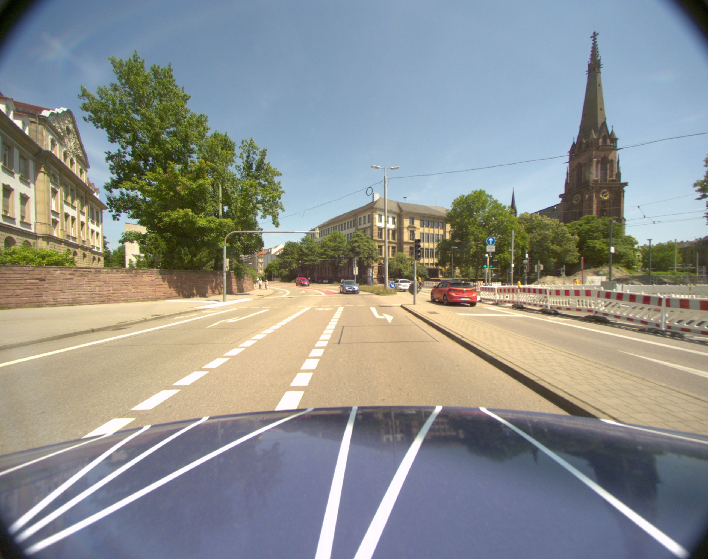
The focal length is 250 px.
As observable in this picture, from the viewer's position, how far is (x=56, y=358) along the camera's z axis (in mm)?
5750

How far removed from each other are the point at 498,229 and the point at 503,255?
5.75 meters

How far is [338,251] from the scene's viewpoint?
69312 millimetres

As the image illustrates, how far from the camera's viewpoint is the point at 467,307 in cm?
1443

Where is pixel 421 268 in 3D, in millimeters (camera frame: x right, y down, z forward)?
(14605, -3087, 54541)

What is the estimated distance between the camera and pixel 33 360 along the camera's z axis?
5598 mm

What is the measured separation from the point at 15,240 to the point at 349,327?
117 ft

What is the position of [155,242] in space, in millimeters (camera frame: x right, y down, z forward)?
(-14623, -2917, 18179)

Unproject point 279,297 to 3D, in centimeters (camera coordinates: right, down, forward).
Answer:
(-737, 145, 2426)

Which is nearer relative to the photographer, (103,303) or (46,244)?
(103,303)

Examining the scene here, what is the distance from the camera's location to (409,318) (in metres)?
10.2

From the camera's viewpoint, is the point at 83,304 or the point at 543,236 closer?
the point at 83,304

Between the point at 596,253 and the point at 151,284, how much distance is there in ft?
290

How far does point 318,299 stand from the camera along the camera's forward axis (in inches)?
810

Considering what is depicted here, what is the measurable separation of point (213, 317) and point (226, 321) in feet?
6.93

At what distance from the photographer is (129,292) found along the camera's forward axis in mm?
16541

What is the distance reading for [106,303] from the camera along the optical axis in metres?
15.5

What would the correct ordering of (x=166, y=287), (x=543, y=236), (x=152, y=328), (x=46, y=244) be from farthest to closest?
(x=543, y=236)
(x=46, y=244)
(x=166, y=287)
(x=152, y=328)

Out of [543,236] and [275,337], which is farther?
[543,236]

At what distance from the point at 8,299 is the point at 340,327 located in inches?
674

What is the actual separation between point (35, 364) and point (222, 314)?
742 cm

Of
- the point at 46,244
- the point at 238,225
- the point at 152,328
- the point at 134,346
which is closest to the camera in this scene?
the point at 134,346

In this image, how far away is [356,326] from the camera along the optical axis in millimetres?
8756
